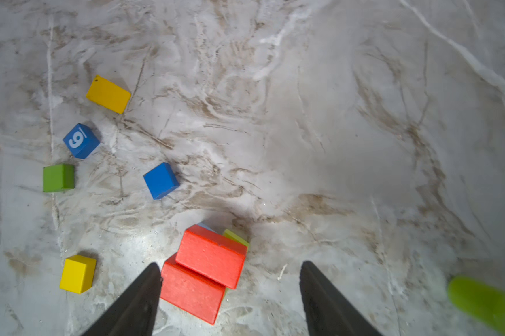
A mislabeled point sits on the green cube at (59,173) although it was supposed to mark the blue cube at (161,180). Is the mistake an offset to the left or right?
left
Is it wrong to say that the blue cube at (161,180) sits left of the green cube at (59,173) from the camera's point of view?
yes
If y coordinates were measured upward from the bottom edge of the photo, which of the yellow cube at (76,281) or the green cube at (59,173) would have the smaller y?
the yellow cube
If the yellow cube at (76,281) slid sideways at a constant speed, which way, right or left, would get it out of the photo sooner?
left
